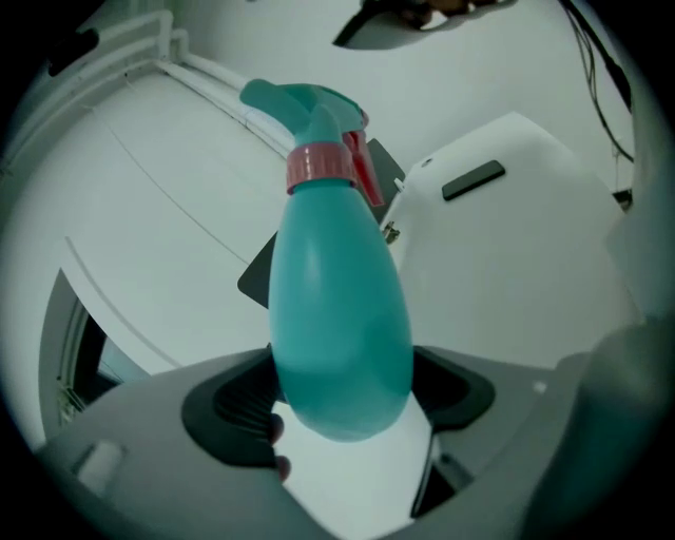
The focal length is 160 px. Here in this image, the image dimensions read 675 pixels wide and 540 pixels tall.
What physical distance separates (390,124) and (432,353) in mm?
935

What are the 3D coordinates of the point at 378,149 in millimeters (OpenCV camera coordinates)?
(164, -510, 574)

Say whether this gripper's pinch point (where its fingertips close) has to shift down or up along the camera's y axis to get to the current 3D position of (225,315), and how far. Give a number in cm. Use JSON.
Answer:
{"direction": "down", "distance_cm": 11.6}

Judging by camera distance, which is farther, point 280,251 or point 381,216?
point 381,216

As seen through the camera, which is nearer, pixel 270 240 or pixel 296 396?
pixel 296 396

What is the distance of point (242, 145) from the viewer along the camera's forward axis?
1.882 feet

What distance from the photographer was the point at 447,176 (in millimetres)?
394

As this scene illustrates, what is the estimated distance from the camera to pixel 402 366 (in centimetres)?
5.9

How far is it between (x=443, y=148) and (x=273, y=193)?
31.86 inches

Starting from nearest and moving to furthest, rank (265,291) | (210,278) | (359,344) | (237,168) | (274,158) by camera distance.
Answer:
(359,344) → (265,291) → (210,278) → (237,168) → (274,158)

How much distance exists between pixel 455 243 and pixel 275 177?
2.458 feet

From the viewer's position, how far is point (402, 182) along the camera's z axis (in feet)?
2.061

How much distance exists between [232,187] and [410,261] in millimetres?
716

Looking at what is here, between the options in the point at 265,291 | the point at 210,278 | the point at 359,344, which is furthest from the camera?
the point at 210,278

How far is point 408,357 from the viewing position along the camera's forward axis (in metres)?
0.062

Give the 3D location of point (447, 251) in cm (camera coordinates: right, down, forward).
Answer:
(19.8, -3.2, 25.8)

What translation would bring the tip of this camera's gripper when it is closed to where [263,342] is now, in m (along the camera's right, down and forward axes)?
(-0.298, 0.226, 0.429)

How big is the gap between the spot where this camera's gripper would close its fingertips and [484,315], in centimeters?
17.3

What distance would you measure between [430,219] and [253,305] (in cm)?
63.3

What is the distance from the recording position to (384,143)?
2.283 ft

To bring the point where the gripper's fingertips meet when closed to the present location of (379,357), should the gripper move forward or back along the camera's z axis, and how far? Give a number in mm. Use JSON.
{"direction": "back", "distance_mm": 57}

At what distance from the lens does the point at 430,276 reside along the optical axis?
0.259m

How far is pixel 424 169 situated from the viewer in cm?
57.1

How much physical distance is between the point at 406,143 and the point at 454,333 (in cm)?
88.0

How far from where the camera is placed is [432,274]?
258 mm

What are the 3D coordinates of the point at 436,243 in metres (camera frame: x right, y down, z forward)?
(0.198, -0.053, 0.295)
